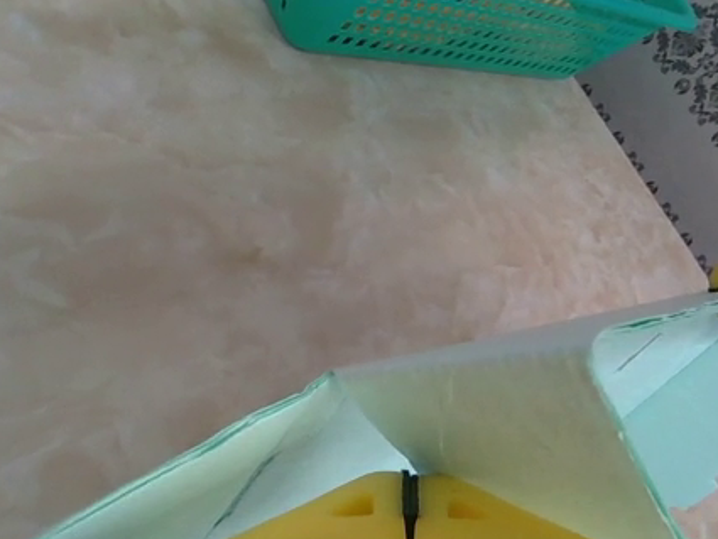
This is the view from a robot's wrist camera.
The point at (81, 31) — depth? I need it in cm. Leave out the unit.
31.2
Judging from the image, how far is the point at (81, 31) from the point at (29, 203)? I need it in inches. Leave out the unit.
4.0
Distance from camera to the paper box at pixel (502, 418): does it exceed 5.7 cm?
yes
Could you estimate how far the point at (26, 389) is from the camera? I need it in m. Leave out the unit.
0.225
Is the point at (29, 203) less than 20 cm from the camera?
no
